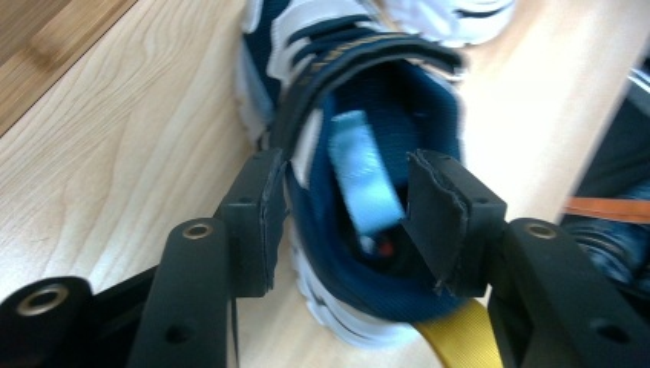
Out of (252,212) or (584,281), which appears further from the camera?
(252,212)

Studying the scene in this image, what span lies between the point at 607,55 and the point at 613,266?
17.7cm

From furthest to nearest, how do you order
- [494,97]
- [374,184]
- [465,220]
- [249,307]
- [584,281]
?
1. [494,97]
2. [249,307]
3. [374,184]
4. [465,220]
5. [584,281]

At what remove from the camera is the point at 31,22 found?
0.195m

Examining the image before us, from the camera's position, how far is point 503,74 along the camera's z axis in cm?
23.0

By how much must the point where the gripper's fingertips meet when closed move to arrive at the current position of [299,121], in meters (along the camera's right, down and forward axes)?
(-0.019, -0.024, 0.009)

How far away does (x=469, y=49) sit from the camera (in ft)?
0.756

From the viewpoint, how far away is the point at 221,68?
20.8 cm

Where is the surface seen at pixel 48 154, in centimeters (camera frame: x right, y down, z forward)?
(-15.8, -1.7, 18.8)

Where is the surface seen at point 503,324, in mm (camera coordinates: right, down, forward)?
(38, 30, 70)

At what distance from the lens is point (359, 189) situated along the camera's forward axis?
0.140 meters

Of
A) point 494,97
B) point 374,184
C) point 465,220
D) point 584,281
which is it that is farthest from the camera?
point 494,97

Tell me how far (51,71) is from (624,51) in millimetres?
385

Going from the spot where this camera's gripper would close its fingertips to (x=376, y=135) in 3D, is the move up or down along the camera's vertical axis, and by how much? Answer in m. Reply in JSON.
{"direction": "up", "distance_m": 0.024}

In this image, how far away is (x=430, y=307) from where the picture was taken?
0.109 m

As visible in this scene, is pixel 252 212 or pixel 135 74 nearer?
pixel 252 212

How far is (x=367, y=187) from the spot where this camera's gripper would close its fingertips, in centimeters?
2.9

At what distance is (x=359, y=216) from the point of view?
139 millimetres

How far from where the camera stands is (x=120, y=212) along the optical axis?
0.187m

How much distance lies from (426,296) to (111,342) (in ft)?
0.293

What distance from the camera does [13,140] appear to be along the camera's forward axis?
0.187m

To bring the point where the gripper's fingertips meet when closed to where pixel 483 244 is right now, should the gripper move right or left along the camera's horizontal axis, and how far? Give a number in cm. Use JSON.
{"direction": "right", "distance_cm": 2.8}

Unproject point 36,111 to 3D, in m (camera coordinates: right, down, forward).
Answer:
(-0.167, -0.042, 0.191)

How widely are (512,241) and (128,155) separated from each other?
0.654ft

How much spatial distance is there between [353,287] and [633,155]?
342 millimetres

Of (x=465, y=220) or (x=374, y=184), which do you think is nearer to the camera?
(x=465, y=220)

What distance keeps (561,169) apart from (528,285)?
0.674 feet
